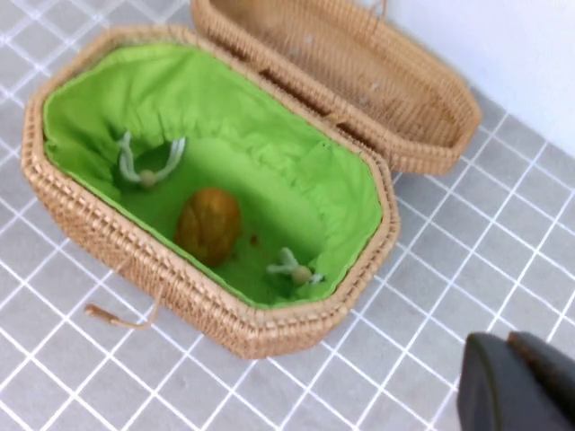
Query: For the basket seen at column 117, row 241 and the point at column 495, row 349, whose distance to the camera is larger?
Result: basket seen at column 117, row 241
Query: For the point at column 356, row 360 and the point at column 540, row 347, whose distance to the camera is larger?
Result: point at column 356, row 360
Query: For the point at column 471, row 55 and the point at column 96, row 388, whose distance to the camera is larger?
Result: point at column 471, row 55
